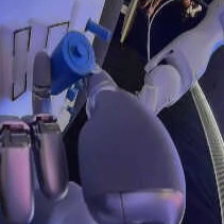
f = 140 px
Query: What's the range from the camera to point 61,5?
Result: 13.3 centimetres
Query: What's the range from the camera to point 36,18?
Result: 10.5 centimetres
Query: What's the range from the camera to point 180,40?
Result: 37.6 centimetres
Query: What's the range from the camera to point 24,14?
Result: 8.9 centimetres
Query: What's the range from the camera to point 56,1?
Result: 12.2 centimetres
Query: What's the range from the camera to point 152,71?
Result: 35.9 centimetres
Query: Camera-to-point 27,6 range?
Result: 8.8 centimetres
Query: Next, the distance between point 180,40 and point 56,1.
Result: 36.5 centimetres
